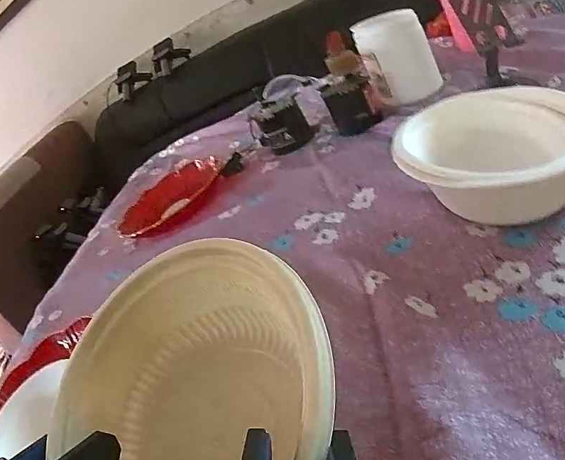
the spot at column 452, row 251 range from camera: 27.0 cm.
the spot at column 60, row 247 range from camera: 143.6 cm.
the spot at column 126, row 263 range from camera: 50.3 cm.
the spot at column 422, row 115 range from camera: 32.2 cm.
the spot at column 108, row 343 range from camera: 19.2 cm.
